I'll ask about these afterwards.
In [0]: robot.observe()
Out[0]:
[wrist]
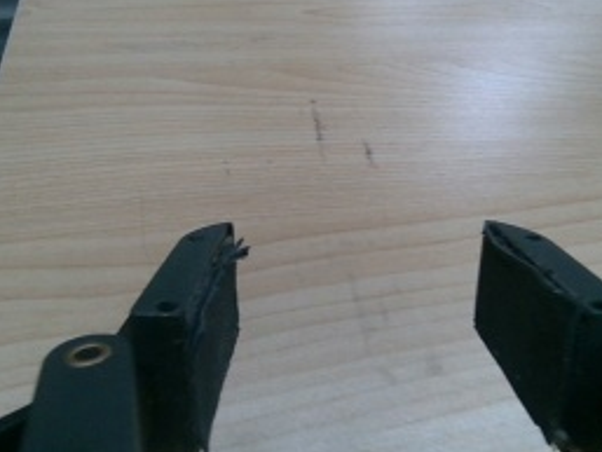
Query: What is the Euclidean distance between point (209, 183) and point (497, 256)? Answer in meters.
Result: The 3D distance between point (209, 183) and point (497, 256) comes to 0.15 meters.
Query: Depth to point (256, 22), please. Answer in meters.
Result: The camera sees point (256, 22) at a depth of 0.29 meters.
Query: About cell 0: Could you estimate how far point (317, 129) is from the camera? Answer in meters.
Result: The range from the camera to point (317, 129) is 0.24 meters.
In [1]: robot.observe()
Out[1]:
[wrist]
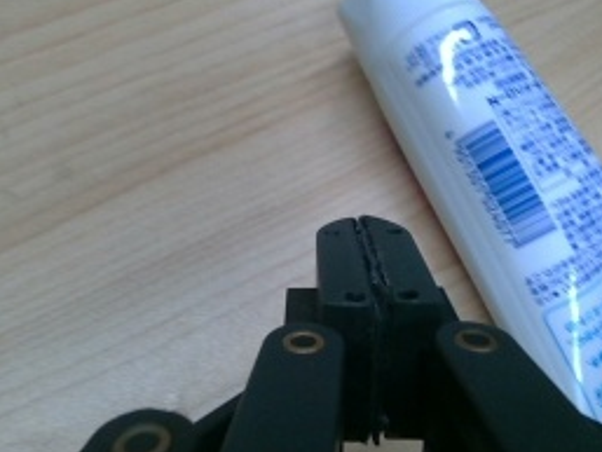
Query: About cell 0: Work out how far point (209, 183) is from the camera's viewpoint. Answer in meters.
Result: The picture puts point (209, 183) at a depth of 0.21 meters.
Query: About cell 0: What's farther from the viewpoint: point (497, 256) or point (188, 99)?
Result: For point (497, 256) versus point (188, 99), the deeper object is point (188, 99).
